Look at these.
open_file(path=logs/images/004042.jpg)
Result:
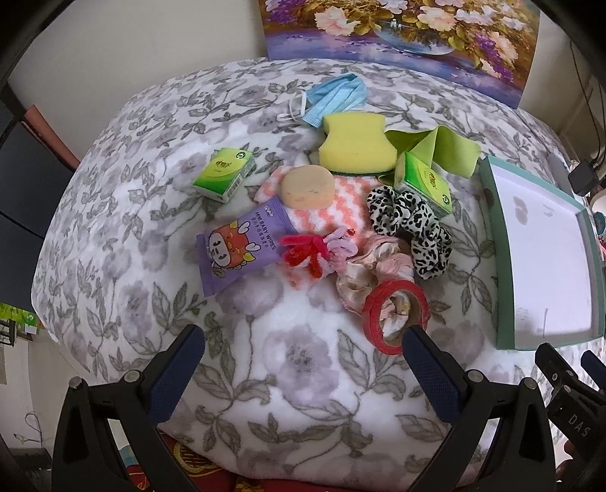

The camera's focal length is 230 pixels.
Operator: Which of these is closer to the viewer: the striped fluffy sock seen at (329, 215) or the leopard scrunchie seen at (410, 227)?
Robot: leopard scrunchie
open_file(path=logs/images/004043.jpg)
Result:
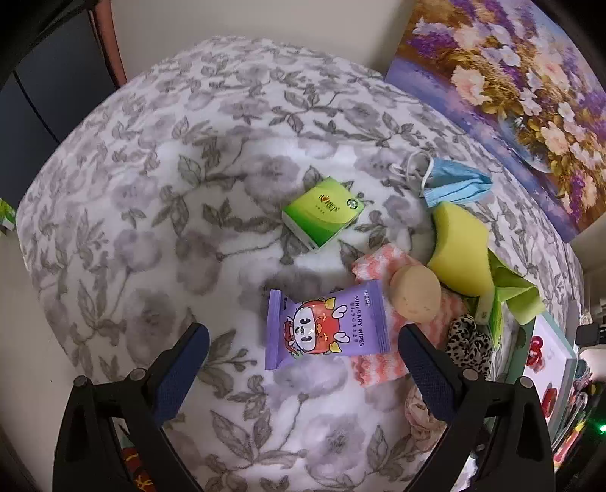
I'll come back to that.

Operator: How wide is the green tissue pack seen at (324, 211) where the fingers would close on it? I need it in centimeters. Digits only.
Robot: 5
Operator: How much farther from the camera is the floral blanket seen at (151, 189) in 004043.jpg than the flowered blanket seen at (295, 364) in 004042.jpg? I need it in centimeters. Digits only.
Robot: 3
